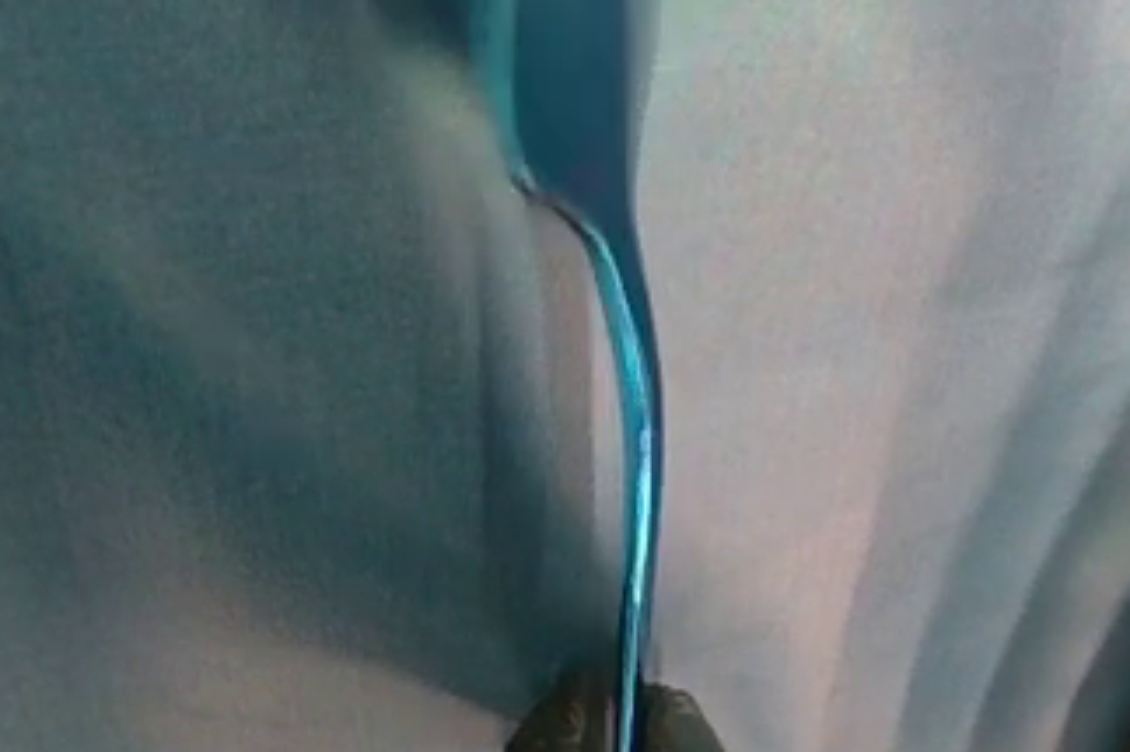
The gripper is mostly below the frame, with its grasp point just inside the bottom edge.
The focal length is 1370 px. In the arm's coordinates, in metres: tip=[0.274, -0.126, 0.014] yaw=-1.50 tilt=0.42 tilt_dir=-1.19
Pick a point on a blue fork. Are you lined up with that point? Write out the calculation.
Blue fork: at (561, 12)
Going straight down, the gripper lands at: (624, 717)
Gap right in the image ≈ -0.005 m
Gap up in the image ≈ 0.078 m
Image right, in the arm's axes = (cos(yaw), sin(yaw)) = (cos(-1.50), sin(-1.50)) = (0.071, -0.997)
Image up, in the arm's axes = (-sin(yaw), cos(yaw)) = (0.997, 0.071)
Move = gap right × image right + gap up × image up = -0.005 × (0.071, -0.997) + 0.078 × (0.997, 0.071) = (0.077, 0.011) m
Target = tip + move = (0.274, -0.126) + (0.077, 0.011) = (0.351, -0.115) m
Length of the move = √(0.077² + 0.011²) = 0.078 m
Lined up (within 0.02 m)? 0.078 ≥ 0.02, so no
